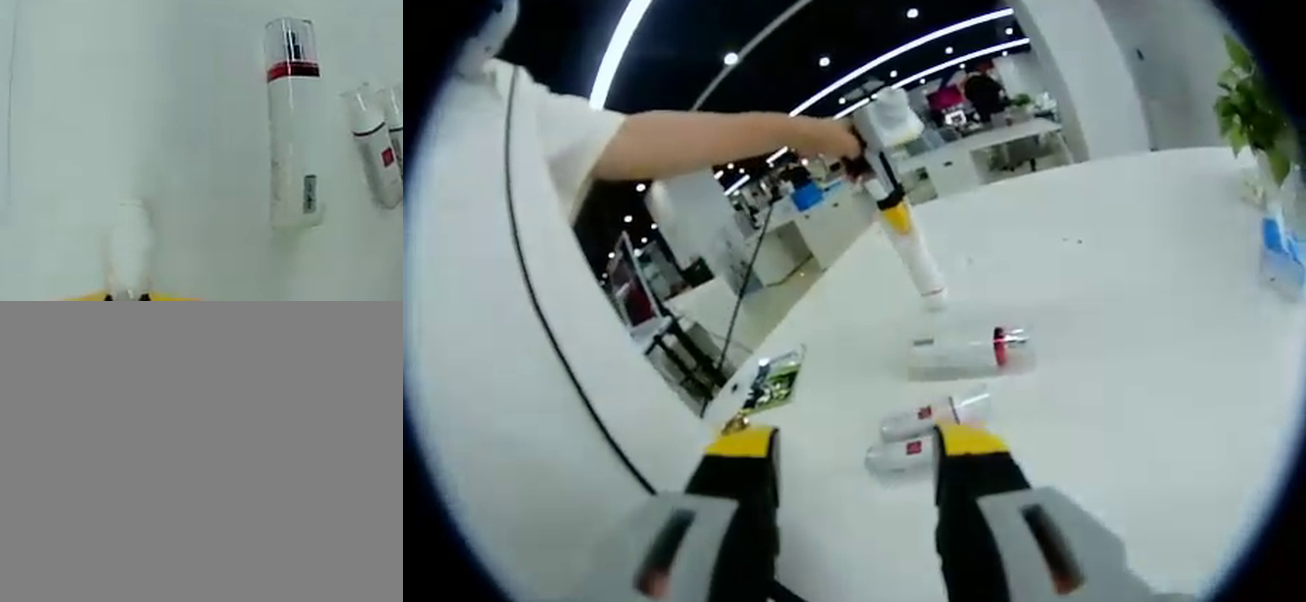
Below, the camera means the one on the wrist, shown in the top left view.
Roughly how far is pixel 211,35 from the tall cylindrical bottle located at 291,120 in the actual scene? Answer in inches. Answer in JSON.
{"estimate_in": 3.8}
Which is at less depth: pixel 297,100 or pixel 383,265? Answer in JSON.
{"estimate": "pixel 297,100"}
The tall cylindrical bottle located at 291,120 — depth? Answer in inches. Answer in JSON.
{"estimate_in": 9.8}
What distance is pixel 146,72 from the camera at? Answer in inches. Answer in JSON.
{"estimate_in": 10.1}
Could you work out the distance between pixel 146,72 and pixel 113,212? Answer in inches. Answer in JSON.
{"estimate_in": 4.6}
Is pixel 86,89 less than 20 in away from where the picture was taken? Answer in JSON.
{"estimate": true}
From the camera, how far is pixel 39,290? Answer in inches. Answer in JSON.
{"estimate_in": 9.6}
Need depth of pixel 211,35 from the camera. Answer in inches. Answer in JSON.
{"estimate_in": 10.5}
